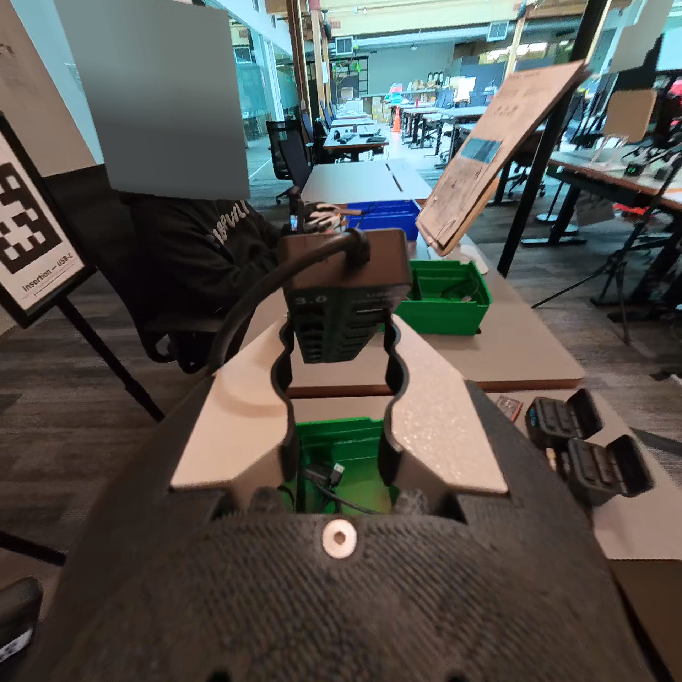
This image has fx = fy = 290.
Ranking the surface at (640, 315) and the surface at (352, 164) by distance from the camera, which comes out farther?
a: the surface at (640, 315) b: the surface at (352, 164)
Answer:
b
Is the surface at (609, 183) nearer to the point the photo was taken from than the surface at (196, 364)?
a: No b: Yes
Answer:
a
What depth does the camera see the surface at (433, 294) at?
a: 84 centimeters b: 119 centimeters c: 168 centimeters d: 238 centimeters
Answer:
a
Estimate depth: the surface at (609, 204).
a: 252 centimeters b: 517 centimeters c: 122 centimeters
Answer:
a
